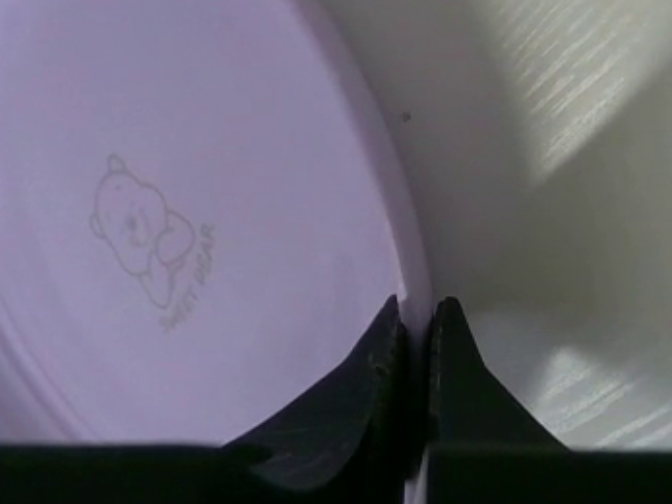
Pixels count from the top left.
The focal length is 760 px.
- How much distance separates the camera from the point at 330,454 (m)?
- I'd estimate 0.077 m.
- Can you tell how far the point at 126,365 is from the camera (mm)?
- I'd say 219 mm.
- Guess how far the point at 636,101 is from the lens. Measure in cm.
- 11.7 cm, roughly.
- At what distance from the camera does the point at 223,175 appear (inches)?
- 6.8 in, roughly.
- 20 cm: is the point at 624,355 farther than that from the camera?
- no
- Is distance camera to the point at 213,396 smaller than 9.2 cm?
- no
